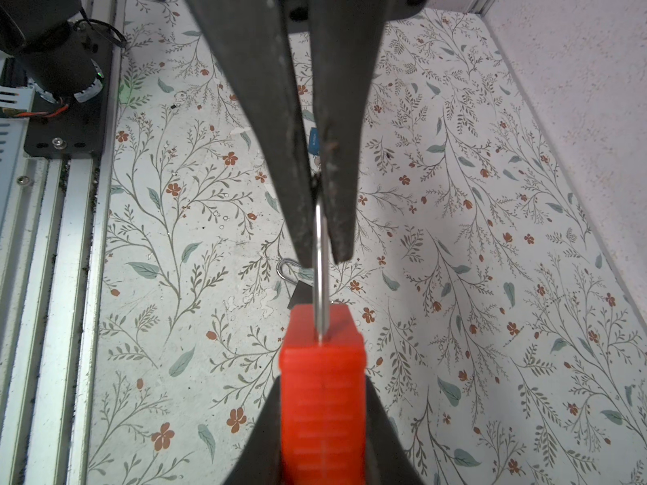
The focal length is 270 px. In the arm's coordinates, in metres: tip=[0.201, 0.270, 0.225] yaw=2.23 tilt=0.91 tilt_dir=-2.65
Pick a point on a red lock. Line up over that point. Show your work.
Red lock: pixel (323, 378)
Going straight down, the gripper lands at: (321, 389)
Gap right in the image ~ -0.008 m
Gap up in the image ~ 0.005 m
Image right, in the arm's axes = (cos(yaw), sin(yaw)) = (cos(2.23), sin(2.23)) = (-0.612, 0.790)
Image up, in the arm's axes = (-sin(yaw), cos(yaw)) = (-0.790, -0.612)
Move = gap right * image right + gap up * image up = -0.008 * (-0.612, 0.790) + 0.005 * (-0.790, -0.612) = (0.001, -0.009) m
Goal = tip + move = (0.201, 0.270) + (0.001, -0.009) = (0.202, 0.261) m
Distance to move = sqrt(0.001**2 + (-0.009)**2) = 0.009 m
Lined up before moving (within 0.02 m)? 0.009 < 0.02, so yes
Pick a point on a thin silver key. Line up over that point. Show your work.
Thin silver key: pixel (320, 272)
Going straight down, the gripper lands at: (321, 389)
Gap right in the image ~ -0.009 m
Gap up in the image ~ 0.027 m
Image right, in the arm's axes = (cos(yaw), sin(yaw)) = (cos(2.23), sin(2.23)) = (-0.612, 0.790)
Image up, in the arm's axes = (-sin(yaw), cos(yaw)) = (-0.790, -0.612)
Move = gap right * image right + gap up * image up = -0.009 * (-0.612, 0.790) + 0.027 * (-0.790, -0.612) = (-0.016, -0.024) m
Goal = tip + move = (0.201, 0.270) + (-0.016, -0.024) = (0.185, 0.246) m
Distance to move = sqrt((-0.016)**2 + (-0.024)**2) = 0.029 m
Lined up before moving (within 0.02 m)? 0.029 >= 0.02, so no
